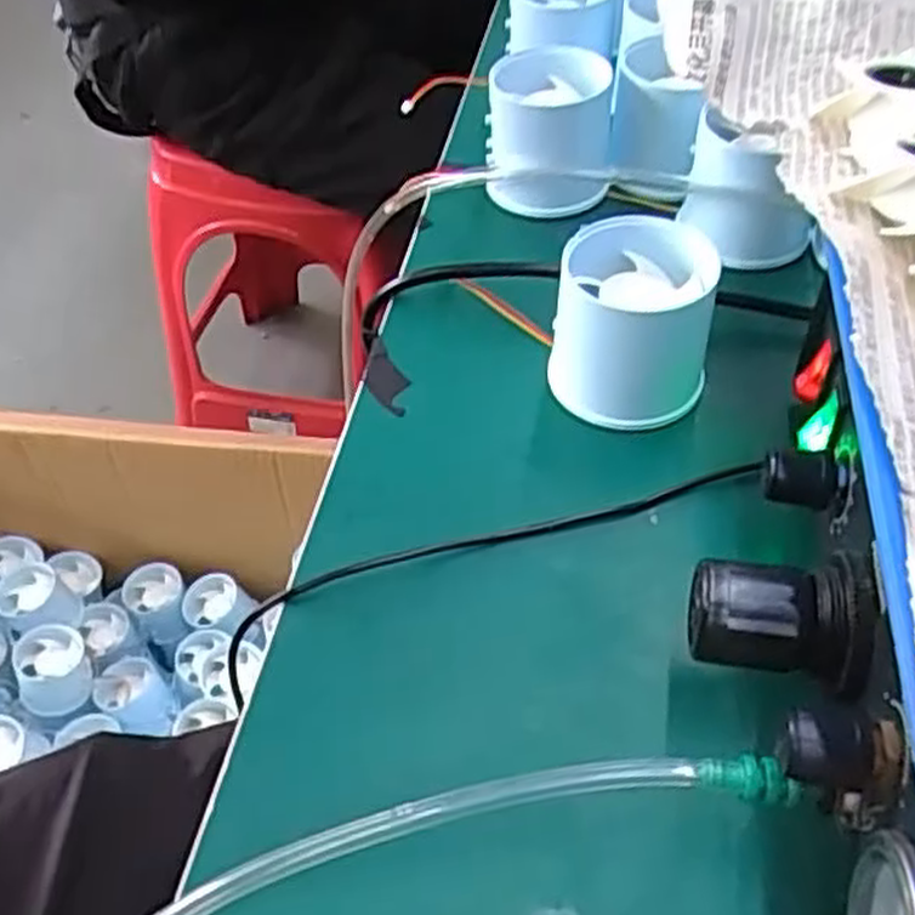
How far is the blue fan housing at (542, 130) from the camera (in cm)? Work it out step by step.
Edge pixels: (549, 46), (549, 219)
True size ≈ 7.7 cm
Size in the image = 219 - 46 = 173 px
Focal length ≈ 960 px
Depth = focal length · true size / size in the image = 960 · 7.7 / 173 = 42.7 cm
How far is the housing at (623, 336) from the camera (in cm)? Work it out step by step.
Edge pixels: (633, 214), (633, 432)
True size ≈ 7.6 cm
Size in the image = 432 - 214 = 218 px
Depth = focal length · true size / size in the image = 960 · 7.6 / 218 = 33.5 cm
